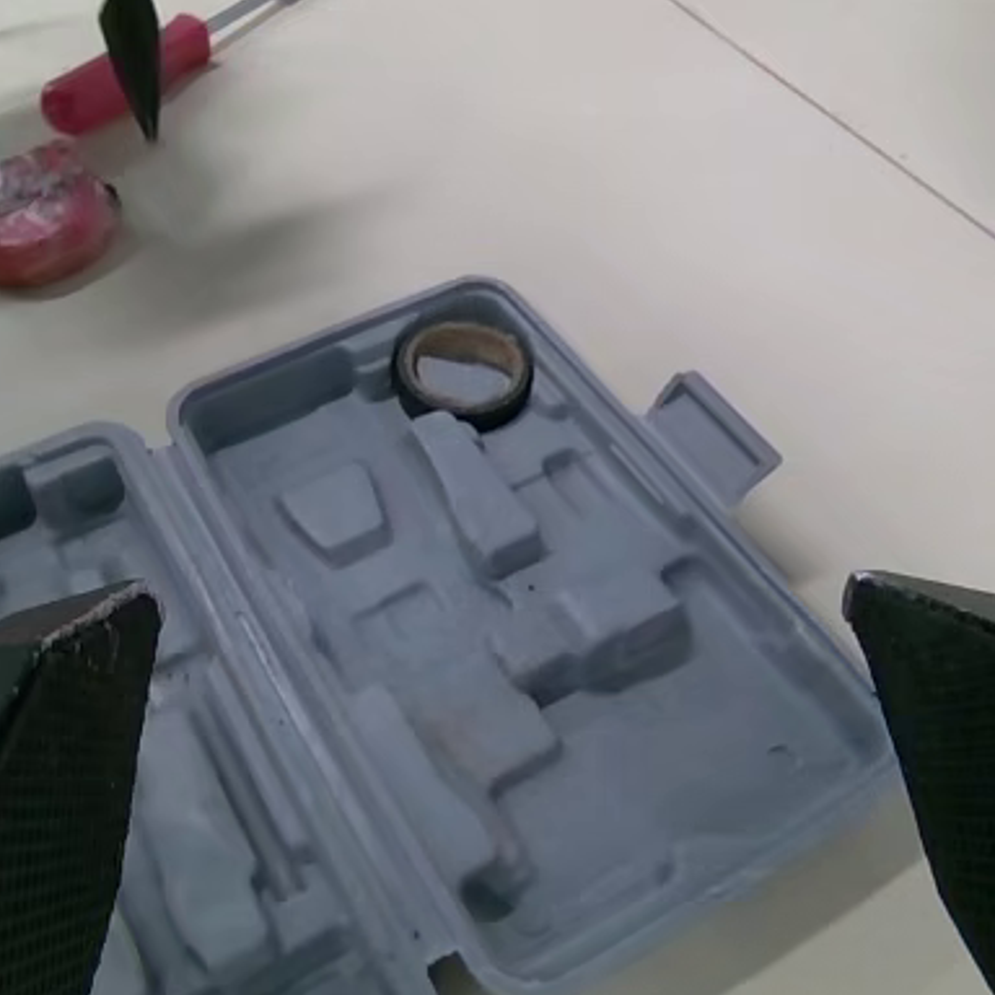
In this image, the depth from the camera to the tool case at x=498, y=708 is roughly 25.7 cm.
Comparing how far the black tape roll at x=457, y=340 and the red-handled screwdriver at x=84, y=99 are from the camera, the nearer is the black tape roll.
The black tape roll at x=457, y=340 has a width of 4.5 cm.
